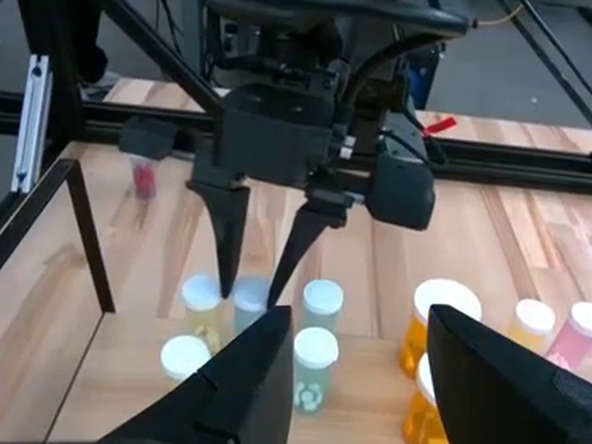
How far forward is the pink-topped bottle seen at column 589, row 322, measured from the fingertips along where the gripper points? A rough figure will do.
8 in
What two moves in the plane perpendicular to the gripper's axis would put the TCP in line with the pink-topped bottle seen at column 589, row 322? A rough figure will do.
7 in to the right and 5 in down
